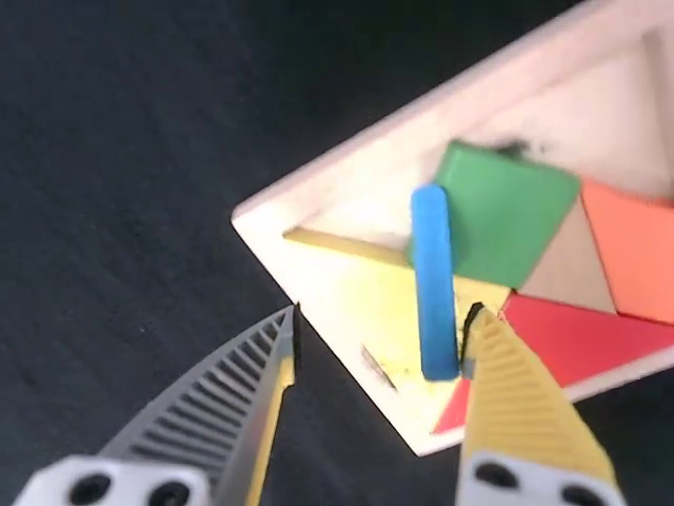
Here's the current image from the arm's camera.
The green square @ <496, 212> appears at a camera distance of 0.131 m.
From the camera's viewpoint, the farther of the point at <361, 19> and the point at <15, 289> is the point at <15, 289>.
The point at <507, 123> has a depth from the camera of 0.120 m.
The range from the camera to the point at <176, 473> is 0.071 m.
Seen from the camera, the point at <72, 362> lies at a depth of 0.162 m.
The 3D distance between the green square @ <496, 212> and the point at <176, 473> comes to 0.101 m.
